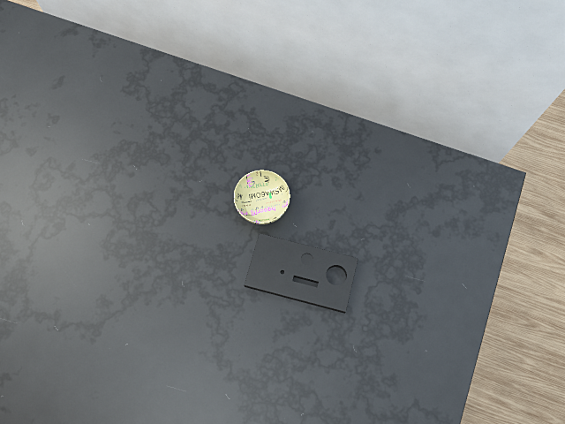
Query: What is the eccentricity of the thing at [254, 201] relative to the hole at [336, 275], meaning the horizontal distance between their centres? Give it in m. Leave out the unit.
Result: 0.200
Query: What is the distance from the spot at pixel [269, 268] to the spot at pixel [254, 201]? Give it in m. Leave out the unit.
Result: 0.140
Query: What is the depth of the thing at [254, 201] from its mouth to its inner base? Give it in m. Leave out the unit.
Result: 0.037
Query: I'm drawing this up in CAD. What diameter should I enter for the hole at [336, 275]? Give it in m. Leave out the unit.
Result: 0.038
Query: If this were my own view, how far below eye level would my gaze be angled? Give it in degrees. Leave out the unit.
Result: 72
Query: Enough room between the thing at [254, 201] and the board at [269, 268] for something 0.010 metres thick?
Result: Yes
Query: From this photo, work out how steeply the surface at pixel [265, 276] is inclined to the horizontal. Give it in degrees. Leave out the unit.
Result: 0
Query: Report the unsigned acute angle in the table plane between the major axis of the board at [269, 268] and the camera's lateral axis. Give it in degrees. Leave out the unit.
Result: 15
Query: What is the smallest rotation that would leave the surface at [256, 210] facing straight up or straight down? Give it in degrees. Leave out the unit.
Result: 0
